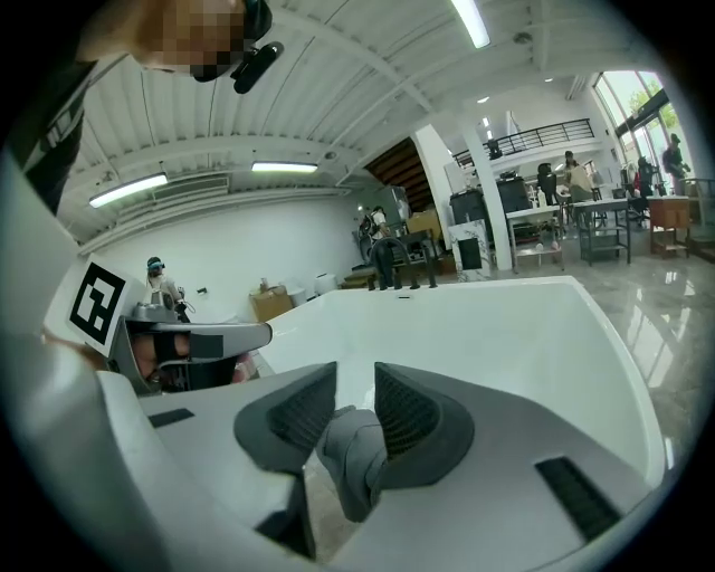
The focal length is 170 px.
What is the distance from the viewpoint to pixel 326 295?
1325 millimetres

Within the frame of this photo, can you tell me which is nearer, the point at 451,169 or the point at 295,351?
the point at 295,351

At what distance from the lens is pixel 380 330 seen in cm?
101.7

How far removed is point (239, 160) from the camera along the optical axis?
2.05 metres

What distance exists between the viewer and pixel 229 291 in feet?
9.18

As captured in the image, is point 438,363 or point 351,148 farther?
point 351,148

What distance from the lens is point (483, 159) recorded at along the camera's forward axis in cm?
175.1

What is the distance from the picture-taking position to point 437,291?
724mm

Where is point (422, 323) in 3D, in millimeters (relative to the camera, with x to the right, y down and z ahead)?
(322, 195, 804)

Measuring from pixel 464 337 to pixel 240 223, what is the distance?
13.001 ft

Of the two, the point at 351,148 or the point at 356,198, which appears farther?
the point at 356,198

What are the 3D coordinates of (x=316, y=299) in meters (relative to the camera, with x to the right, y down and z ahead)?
(-0.322, 0.119, 1.272)

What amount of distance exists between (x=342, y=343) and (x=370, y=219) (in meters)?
2.27

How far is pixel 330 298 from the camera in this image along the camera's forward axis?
4.279 ft

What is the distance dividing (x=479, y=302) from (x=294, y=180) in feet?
13.92

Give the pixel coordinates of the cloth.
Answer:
[355,459]

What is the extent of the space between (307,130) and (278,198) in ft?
5.67

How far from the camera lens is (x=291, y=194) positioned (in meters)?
3.37
